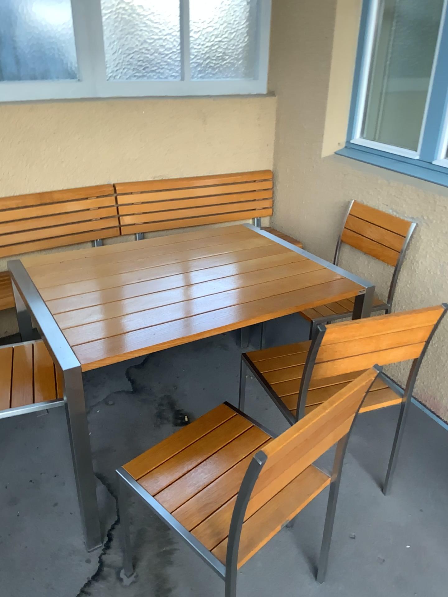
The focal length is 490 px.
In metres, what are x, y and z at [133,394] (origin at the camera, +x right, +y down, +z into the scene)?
(-0.45, 0.51, 2.44)

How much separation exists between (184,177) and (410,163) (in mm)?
1355

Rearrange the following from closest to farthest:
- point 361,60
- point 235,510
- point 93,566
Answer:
point 235,510 < point 93,566 < point 361,60

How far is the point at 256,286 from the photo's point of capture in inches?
73.6

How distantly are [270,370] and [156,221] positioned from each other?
153cm

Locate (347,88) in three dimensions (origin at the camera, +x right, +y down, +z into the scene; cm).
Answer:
(69, -113, 273)

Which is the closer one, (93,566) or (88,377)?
(93,566)

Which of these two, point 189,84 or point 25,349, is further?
point 189,84

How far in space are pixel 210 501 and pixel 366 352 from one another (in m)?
0.63

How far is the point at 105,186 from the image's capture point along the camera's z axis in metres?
2.90

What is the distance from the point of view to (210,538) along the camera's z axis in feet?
3.96

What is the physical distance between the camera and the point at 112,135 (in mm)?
2838

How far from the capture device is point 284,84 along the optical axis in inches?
119

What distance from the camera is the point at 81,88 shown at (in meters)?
2.75

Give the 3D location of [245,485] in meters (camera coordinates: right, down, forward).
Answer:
(0.04, 0.38, 0.97)

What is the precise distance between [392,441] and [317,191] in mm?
1516

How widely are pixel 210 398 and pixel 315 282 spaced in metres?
0.86

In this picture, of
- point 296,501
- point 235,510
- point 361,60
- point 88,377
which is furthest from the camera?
point 361,60

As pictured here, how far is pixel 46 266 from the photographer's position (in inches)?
79.1

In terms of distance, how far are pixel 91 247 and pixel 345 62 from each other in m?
1.69

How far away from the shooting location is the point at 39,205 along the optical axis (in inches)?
106

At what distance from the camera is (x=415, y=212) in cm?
228
